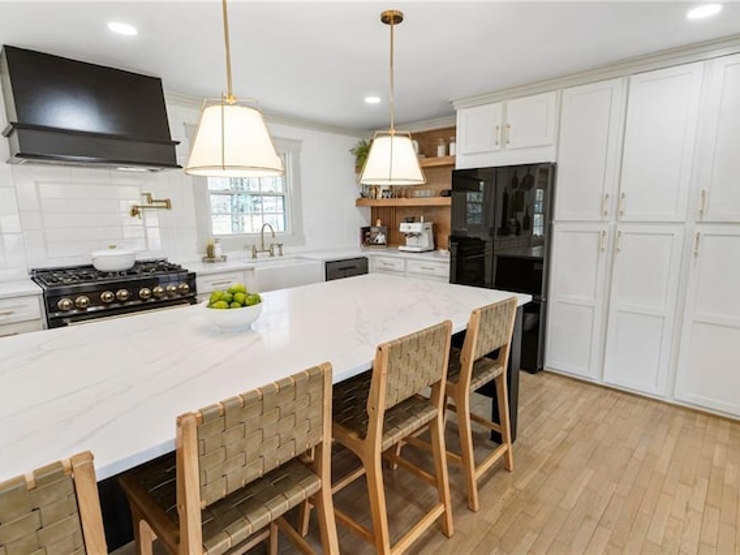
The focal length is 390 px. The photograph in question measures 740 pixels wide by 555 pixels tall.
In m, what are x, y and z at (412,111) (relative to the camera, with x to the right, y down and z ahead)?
(0.43, -1.64, 3.86)

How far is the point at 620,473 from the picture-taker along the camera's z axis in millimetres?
1993

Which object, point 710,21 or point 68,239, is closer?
point 710,21

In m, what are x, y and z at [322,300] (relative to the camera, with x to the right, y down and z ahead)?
(-0.25, 0.12, 2.14)

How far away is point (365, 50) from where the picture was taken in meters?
2.44

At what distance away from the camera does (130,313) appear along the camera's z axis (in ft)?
9.04

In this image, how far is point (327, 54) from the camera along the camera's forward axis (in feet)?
8.20

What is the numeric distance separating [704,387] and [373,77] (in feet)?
10.3

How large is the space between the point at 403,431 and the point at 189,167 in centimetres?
122

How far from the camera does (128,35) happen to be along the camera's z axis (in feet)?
7.47

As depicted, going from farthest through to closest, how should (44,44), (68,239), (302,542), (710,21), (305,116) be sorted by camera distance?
(305,116), (68,239), (44,44), (710,21), (302,542)

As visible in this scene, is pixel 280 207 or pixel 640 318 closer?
pixel 640 318

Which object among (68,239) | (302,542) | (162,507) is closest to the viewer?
(162,507)

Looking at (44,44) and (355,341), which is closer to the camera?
(355,341)

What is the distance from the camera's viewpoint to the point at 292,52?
2.49 meters

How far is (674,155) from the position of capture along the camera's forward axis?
8.10ft

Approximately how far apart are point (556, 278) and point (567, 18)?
1.80 meters

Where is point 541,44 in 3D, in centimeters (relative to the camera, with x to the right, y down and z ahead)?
(104, -141, 234)

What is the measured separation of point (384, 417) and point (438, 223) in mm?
3213

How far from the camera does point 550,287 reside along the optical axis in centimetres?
313

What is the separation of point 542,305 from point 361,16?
240cm

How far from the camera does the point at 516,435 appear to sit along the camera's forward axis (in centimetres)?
235

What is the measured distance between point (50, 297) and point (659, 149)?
3927mm
